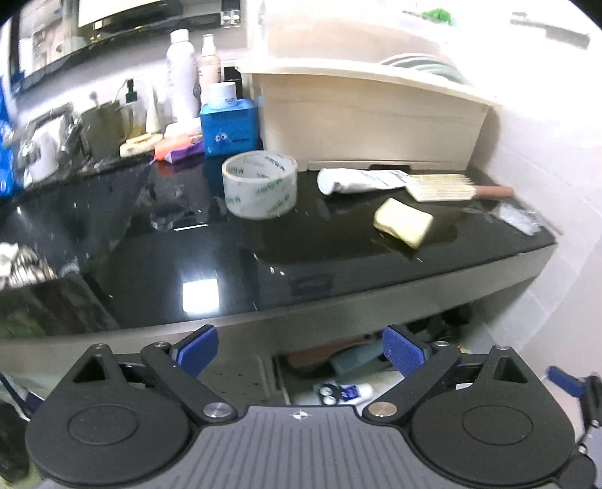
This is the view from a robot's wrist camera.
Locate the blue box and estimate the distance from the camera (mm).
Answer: (229, 125), 390 mm
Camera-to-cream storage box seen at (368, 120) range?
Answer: 338 mm.
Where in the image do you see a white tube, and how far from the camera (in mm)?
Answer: (358, 180), 324 mm
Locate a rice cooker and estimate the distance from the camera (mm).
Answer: No rice cooker in view, so I can't say.
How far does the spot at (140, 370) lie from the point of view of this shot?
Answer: 81 mm.
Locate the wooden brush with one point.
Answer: (451, 188)
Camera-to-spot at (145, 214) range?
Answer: 298 mm.
